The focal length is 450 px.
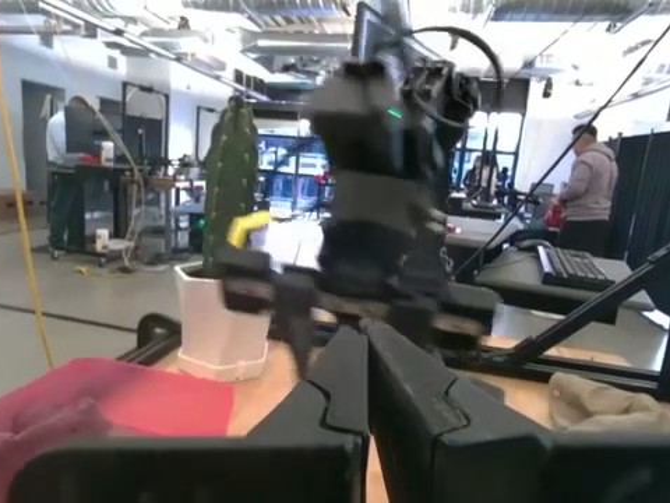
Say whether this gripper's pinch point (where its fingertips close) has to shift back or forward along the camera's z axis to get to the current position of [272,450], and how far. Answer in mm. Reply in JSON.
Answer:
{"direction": "back", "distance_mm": 76}

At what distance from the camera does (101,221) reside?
15.652 feet

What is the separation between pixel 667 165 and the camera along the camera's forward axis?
3.68 meters

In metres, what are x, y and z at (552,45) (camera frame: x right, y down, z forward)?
(2.400, -2.283, 5.082)

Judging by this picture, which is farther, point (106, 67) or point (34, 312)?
point (106, 67)

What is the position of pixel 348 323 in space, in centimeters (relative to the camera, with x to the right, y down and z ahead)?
(0.8, 4.8, 30.4)

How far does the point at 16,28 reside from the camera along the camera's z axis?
5.17 meters

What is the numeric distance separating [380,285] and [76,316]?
11.102ft

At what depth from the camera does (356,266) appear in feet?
0.97

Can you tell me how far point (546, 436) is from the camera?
0.04 meters

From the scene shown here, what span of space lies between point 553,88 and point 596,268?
189.03 inches

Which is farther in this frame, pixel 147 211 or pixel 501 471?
pixel 147 211

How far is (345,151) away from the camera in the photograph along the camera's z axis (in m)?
0.30

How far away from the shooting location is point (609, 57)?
505.9 centimetres

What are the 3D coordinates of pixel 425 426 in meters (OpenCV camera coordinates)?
(0.012, 0.024, 0.062)

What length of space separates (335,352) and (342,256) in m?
0.22

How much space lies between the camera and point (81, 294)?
140.11 inches

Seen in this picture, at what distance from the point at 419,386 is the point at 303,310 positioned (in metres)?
0.21

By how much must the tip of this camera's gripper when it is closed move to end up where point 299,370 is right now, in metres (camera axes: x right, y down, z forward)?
(-0.028, 0.053, 0.165)

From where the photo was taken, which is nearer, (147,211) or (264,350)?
(264,350)

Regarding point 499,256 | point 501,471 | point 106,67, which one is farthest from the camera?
point 106,67

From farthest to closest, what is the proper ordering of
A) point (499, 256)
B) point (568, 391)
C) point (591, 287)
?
point (499, 256)
point (591, 287)
point (568, 391)

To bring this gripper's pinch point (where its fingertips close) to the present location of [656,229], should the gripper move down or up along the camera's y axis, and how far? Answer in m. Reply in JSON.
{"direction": "up", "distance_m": 0.193}

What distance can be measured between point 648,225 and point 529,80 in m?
2.20

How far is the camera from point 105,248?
4.52 m

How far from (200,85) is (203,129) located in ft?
1.73

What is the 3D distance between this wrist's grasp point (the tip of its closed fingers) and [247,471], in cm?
7.7
